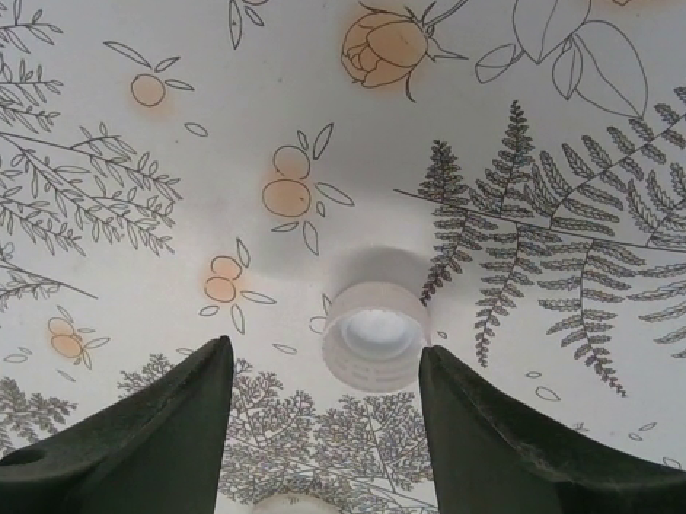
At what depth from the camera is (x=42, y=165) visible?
0.505ft

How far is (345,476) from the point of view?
0.204 metres

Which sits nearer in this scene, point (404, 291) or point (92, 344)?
point (404, 291)

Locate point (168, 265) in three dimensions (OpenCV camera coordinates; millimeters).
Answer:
(-51, 3, 166)

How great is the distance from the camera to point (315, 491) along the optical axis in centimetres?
21.0

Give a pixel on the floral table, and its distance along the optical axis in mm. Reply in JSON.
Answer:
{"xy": [621, 108], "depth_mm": 132}

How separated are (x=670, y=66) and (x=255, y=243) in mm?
108

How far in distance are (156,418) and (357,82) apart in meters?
0.087

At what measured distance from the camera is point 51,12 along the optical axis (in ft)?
0.439

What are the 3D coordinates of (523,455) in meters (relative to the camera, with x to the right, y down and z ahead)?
(0.024, 0.027, 0.076)

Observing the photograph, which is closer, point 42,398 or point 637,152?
point 637,152

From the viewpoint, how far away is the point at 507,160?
0.141 m

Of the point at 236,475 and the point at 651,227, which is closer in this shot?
the point at 651,227

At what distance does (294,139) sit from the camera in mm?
143

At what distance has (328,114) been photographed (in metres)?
0.139

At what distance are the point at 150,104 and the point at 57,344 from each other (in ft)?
0.305

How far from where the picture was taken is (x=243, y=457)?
20.5cm

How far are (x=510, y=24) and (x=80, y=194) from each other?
11.8cm
